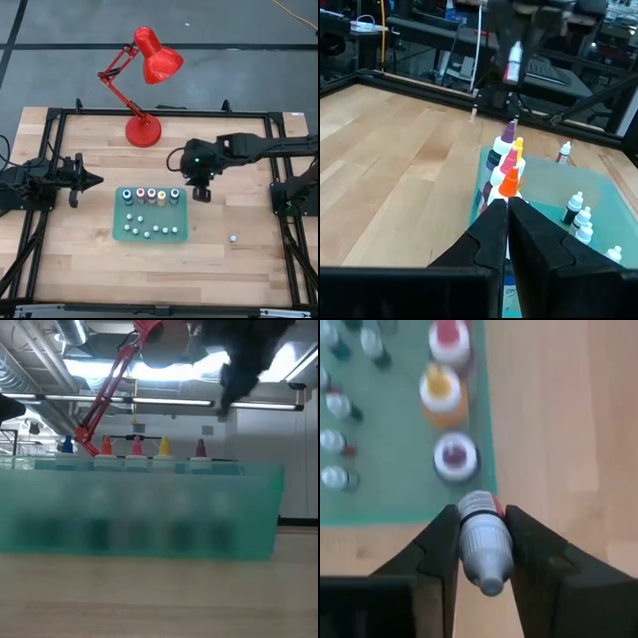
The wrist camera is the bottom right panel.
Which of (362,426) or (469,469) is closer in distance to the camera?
(469,469)

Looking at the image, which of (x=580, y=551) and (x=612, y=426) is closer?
(x=580, y=551)

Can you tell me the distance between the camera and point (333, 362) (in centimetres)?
28.9

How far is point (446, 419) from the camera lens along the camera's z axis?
0.204m

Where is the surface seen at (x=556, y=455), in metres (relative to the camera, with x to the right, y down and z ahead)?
(0.072, -0.022, 0.277)

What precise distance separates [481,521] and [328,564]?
238 millimetres

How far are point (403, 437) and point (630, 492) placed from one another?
21.7 centimetres

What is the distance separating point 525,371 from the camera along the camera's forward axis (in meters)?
0.287

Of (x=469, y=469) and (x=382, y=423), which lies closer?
(x=469, y=469)

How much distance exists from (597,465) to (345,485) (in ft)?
0.761

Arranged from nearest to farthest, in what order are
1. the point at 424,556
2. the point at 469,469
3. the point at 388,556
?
the point at 424,556 < the point at 469,469 < the point at 388,556

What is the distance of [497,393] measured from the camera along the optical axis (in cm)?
28.5

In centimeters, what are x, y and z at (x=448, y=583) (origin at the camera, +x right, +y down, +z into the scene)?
(-0.8, 2.7, 7.4)

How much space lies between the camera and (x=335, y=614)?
3.5 cm

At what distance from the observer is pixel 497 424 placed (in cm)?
28.1

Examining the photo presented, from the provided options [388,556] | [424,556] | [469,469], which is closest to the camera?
[424,556]

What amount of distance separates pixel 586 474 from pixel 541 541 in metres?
0.214

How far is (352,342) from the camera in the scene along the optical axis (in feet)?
0.954

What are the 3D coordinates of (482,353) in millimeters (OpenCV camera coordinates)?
(3, -125, 290)

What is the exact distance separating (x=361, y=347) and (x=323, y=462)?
0.127 meters

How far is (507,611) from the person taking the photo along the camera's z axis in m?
0.261

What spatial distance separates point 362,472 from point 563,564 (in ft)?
0.819

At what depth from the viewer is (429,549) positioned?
0.072 metres
